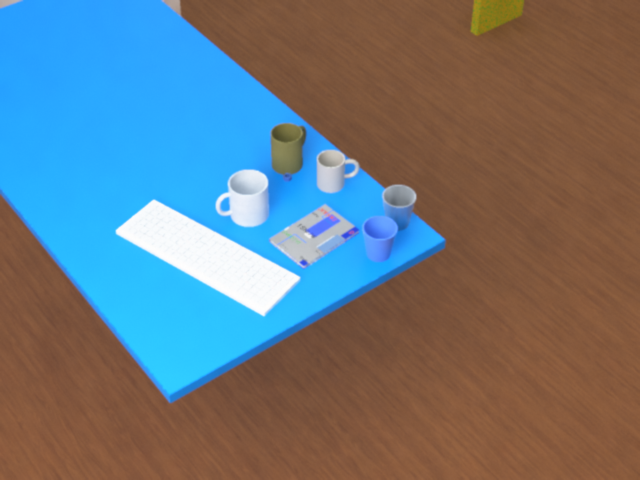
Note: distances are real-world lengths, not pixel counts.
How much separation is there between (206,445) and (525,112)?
1892mm

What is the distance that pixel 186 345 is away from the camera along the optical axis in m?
2.321

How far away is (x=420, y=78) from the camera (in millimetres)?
4384

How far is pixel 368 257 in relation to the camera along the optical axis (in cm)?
250.3

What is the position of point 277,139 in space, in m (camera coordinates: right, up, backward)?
(-0.105, 0.247, -2.713)

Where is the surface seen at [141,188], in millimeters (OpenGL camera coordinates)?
(-433, 125, -2672)

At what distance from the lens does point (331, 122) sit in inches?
164.76

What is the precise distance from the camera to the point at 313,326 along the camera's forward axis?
3.458m

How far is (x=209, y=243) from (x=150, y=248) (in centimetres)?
13.4

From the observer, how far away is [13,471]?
3.078m

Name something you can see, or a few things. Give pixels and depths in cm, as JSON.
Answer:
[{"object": "keyboard", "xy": [209, 257], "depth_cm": 248.2}]

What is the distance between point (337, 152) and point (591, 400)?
1188mm

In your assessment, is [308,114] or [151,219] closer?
[151,219]

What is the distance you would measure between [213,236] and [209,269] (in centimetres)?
10.6

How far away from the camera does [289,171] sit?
270.0 centimetres

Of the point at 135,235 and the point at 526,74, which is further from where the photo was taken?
the point at 526,74

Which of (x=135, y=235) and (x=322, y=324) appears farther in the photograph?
(x=322, y=324)

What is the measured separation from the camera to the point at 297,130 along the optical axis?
8.823ft
